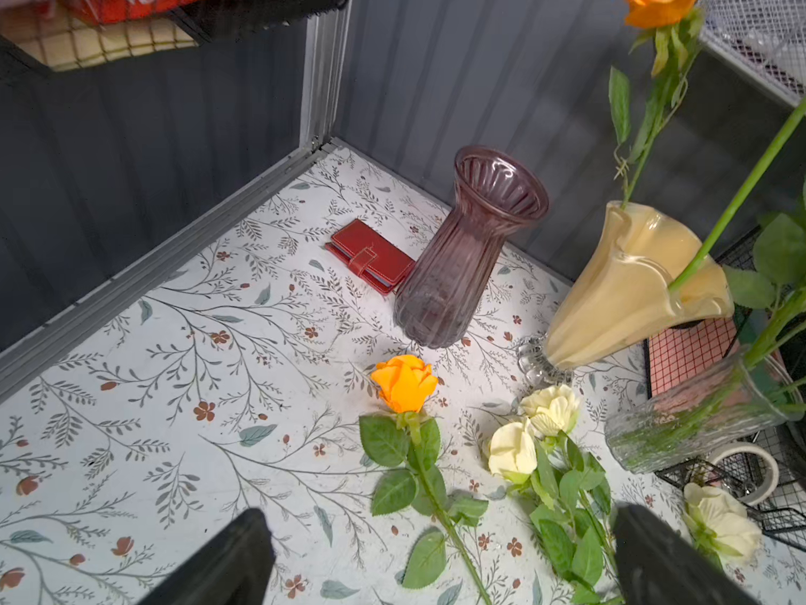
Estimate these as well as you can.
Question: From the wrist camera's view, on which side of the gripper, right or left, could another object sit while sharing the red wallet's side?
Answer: left

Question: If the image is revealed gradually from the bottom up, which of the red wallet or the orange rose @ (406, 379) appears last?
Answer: the red wallet

